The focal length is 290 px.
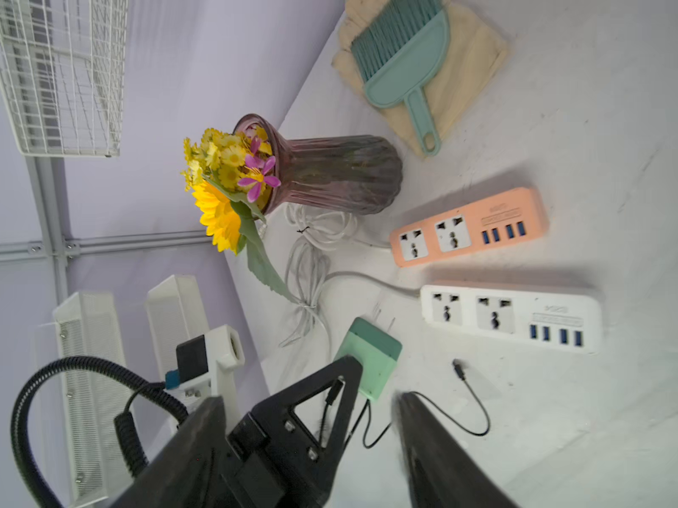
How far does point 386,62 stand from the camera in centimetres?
38.2

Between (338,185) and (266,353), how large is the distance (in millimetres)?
543

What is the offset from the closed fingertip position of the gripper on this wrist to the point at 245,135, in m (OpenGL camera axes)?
(-0.083, 0.159, -0.177)

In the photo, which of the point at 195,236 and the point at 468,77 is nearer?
the point at 468,77

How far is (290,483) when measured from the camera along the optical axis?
185mm

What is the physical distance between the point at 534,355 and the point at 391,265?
188mm

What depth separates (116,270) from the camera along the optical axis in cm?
68.4

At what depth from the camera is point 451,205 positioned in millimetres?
367

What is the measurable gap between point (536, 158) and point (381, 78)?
0.211m

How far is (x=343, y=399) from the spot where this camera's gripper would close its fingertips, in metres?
0.133

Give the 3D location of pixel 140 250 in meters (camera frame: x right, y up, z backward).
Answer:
(-0.558, 0.010, -0.739)

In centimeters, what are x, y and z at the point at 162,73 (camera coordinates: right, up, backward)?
(-27.7, 26.5, -41.4)

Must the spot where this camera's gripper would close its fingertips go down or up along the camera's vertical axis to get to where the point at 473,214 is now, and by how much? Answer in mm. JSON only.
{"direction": "up", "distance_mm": 89}

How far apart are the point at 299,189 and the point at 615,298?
1.000ft

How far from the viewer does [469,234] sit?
0.328 meters

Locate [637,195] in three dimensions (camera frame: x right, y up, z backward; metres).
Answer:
(0.244, 0.046, -0.265)

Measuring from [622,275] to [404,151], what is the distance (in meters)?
0.249

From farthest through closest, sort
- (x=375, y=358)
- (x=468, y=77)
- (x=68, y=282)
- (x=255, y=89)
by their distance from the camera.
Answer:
1. (x=68, y=282)
2. (x=255, y=89)
3. (x=468, y=77)
4. (x=375, y=358)

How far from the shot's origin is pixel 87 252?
2.131 feet

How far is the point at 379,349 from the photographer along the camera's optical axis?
237 millimetres

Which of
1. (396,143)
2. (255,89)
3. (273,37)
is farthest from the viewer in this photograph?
(255,89)

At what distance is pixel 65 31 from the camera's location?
0.295 metres

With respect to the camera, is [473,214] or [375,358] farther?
[473,214]

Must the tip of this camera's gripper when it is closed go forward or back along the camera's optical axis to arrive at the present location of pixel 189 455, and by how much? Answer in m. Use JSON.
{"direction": "back", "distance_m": 0.027}

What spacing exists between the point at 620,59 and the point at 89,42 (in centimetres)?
54.4

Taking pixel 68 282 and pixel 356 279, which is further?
pixel 68 282

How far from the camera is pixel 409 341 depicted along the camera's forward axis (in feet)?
1.417
